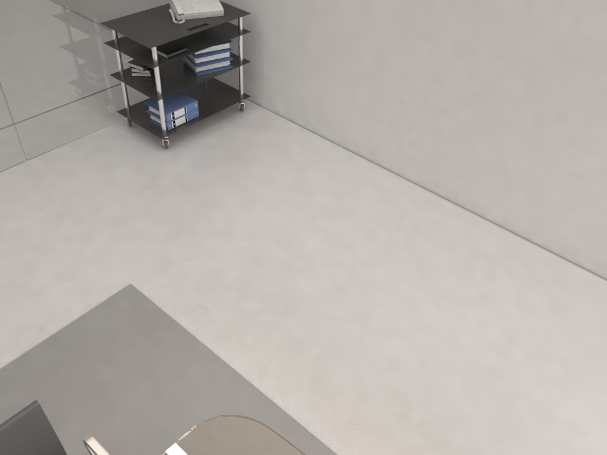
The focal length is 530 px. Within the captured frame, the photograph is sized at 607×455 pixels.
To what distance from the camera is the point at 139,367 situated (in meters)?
2.71

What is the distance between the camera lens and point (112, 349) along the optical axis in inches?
109

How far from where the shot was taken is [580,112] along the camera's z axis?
119 inches

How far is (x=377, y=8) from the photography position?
3545 mm

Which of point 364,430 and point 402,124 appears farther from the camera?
point 402,124

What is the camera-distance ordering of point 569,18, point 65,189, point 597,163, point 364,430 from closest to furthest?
point 364,430
point 569,18
point 597,163
point 65,189

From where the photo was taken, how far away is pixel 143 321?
2927mm

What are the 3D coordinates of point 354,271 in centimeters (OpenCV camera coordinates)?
(32, 28, 333)

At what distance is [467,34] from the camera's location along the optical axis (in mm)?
3232

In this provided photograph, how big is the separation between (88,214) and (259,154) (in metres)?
1.37

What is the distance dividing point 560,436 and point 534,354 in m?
0.48

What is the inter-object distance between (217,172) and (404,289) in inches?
66.2

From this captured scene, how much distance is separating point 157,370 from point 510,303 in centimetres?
210

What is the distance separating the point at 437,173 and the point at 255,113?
1.74m

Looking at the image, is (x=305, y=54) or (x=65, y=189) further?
(x=305, y=54)

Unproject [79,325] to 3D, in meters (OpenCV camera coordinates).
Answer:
(-1.22, 0.54, 2.88)

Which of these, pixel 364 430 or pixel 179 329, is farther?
pixel 179 329

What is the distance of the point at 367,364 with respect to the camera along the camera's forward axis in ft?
9.27

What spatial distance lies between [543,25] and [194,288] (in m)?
2.50

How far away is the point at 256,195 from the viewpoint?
382cm

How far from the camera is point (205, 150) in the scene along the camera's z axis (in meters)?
4.20

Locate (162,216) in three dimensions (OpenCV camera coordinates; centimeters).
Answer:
(-96, -7, 358)

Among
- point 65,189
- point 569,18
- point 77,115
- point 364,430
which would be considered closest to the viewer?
point 364,430
